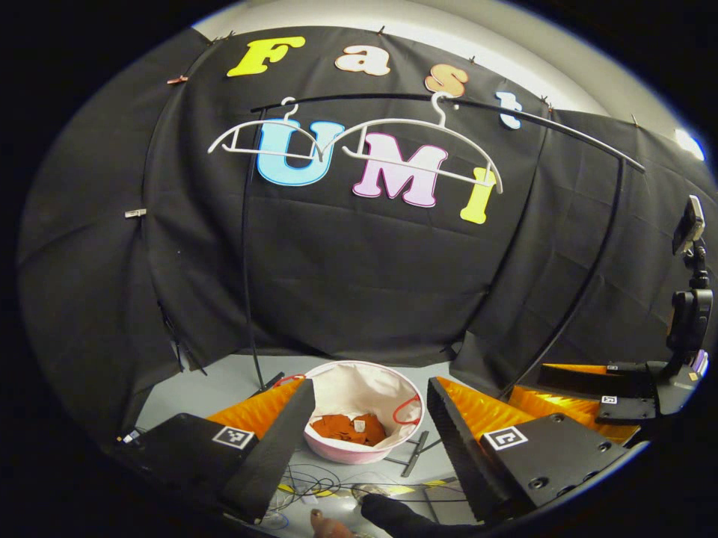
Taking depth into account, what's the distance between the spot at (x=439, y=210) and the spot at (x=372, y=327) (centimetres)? Around 77.8 cm.
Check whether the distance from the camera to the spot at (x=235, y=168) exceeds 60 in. No.
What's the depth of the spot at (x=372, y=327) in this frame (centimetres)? Around 127.9 cm.
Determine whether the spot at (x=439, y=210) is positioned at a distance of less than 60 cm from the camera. No.
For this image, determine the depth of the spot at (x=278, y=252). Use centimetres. Around 98.0 cm.
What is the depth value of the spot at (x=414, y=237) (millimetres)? Around 1040 mm.
